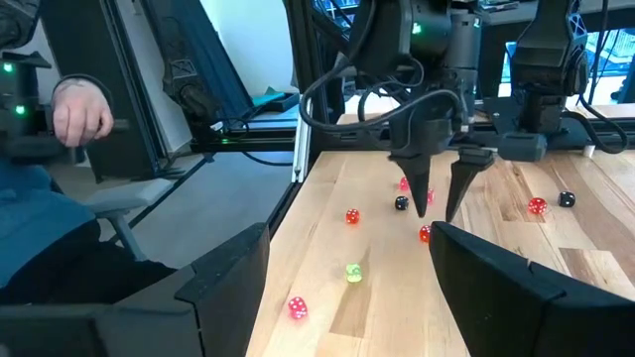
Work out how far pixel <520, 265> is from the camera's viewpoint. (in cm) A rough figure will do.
7 cm
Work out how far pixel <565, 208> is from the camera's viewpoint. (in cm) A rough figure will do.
37 cm
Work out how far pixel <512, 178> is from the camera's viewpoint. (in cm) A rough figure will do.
44 cm
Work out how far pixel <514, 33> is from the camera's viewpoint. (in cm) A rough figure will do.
76 cm
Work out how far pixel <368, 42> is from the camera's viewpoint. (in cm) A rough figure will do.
27 cm
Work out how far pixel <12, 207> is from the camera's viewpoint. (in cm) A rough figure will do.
46 cm
